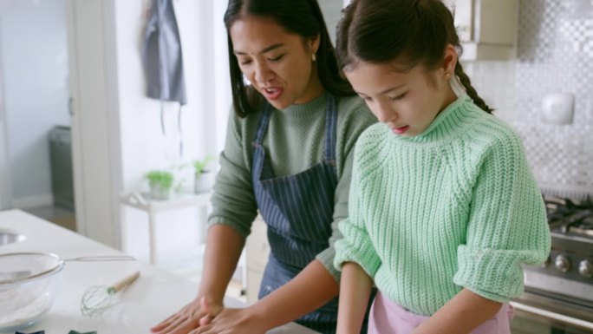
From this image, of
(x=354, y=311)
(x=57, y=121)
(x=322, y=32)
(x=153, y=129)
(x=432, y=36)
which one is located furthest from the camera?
(x=57, y=121)

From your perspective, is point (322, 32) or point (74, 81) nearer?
point (322, 32)

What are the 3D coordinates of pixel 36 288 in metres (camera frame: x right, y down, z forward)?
(-0.51, 0.24, 1.23)

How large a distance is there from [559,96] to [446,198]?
1.67 m

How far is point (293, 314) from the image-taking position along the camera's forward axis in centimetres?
117

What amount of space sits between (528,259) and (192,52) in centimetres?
353

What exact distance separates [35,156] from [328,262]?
5.50 meters

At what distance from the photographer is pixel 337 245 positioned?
113 centimetres

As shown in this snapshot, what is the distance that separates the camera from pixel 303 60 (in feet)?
4.05

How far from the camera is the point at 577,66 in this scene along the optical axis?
2.35 meters

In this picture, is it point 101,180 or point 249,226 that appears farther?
point 101,180

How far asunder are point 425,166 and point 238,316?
45 cm

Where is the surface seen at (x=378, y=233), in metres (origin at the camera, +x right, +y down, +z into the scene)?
(0.14, 0.11, 1.06)

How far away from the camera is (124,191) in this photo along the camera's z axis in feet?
13.0

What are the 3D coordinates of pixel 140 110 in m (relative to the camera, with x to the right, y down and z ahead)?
(-0.99, -0.36, 3.99)

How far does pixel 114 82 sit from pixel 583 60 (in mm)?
2707

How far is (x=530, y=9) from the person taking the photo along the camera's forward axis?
2.48 m

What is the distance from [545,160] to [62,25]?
4.92m

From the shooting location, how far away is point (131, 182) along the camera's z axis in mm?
3977

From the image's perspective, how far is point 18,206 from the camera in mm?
5996

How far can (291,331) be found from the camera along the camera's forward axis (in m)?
1.20

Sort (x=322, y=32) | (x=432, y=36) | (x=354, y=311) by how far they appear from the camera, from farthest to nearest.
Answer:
(x=322, y=32)
(x=354, y=311)
(x=432, y=36)

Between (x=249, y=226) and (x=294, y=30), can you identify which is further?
(x=249, y=226)
